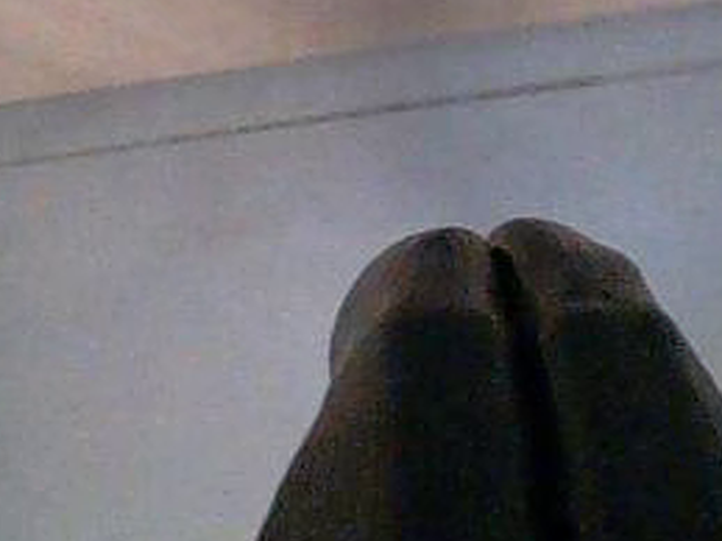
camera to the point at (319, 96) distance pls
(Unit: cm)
Roughly 62.7 centimeters from the viewpoint.
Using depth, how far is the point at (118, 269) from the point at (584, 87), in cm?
roughly 28.9 centimeters
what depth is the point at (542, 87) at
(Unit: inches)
24.0 inches from the camera.
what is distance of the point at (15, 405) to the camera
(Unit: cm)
That's 67.6 centimeters.
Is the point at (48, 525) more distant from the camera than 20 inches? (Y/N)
Y
